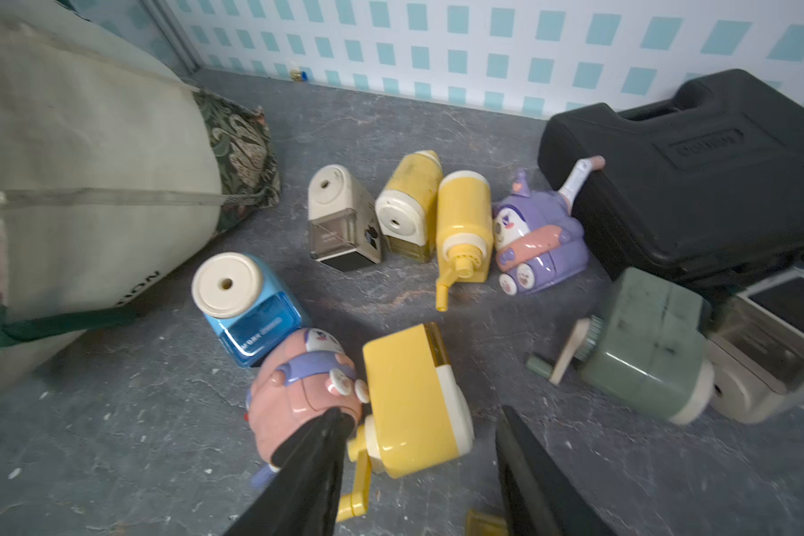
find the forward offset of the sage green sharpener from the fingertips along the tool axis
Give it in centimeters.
8.4 cm

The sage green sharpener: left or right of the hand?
right

